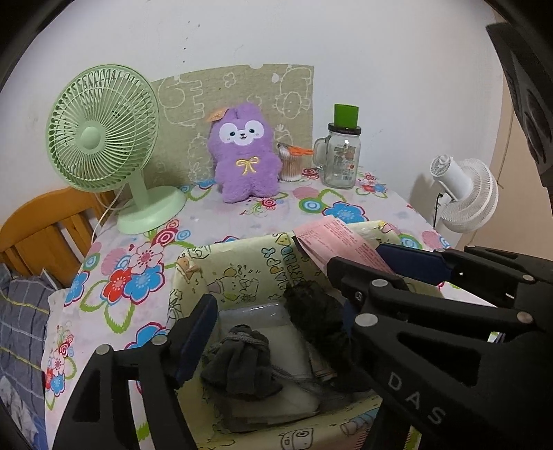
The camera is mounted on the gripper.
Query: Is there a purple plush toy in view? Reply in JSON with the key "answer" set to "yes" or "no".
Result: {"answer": "yes"}
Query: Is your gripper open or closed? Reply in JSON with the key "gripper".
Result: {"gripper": "open"}
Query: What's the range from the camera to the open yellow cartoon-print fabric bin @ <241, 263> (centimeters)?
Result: 17.8 cm
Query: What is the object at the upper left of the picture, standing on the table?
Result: It is a pale green electric fan.
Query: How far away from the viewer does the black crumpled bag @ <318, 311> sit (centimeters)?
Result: 16.9 cm
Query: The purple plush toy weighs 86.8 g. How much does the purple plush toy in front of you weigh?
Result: The purple plush toy weighs 86.8 g.
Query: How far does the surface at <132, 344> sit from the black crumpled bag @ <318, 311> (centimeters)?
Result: 21.8 cm
